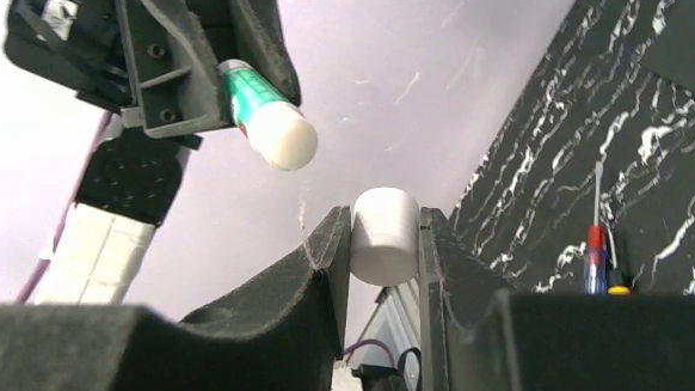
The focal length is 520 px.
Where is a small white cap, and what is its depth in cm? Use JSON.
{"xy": [280, 129], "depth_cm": 15.7}
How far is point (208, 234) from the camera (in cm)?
76.2
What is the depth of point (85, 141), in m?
0.67
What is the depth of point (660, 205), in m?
0.49
